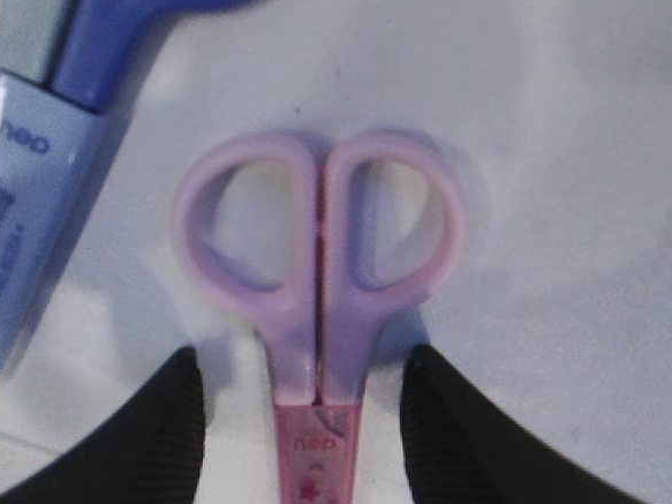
What is the current distance between the fingertips and the pink scissors at [321, 278] (inches)? Format: JSON
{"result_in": 0.9}

